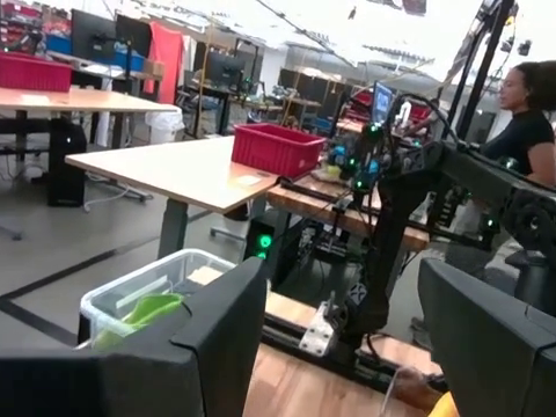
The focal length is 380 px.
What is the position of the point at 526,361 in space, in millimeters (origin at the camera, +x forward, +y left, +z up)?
(58, -41, -25)

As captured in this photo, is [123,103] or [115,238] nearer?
[115,238]

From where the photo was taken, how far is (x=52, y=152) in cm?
322.1

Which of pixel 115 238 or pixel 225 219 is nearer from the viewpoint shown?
pixel 115 238

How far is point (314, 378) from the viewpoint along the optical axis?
68.1 centimetres

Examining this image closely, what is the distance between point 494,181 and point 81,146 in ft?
11.240

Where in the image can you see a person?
(531,105)

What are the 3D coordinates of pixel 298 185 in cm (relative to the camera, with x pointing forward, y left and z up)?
(198.7, -11.2, 11.9)

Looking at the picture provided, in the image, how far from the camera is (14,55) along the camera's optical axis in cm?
283.8

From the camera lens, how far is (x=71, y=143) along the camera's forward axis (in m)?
3.227

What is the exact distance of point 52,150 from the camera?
321.5 centimetres

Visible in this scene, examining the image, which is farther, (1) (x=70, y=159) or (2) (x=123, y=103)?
(2) (x=123, y=103)

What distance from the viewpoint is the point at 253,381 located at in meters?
0.648

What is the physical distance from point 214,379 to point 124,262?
9.308 ft

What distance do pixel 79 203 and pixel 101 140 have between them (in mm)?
1014

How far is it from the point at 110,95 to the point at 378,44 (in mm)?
3543

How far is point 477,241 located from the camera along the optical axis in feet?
5.493

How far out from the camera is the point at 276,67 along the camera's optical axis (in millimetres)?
5598
